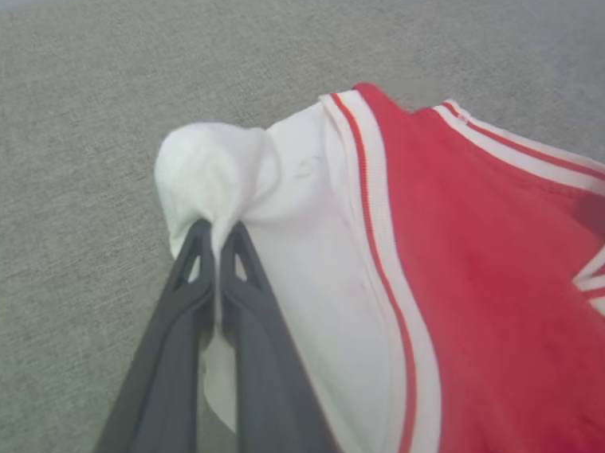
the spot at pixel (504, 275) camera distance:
17 centimeters
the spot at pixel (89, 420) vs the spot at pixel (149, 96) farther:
the spot at pixel (149, 96)
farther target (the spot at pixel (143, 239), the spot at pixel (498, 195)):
the spot at pixel (498, 195)
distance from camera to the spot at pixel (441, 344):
15 centimeters
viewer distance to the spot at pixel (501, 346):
15 centimeters
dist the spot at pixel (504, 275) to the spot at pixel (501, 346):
3 centimeters
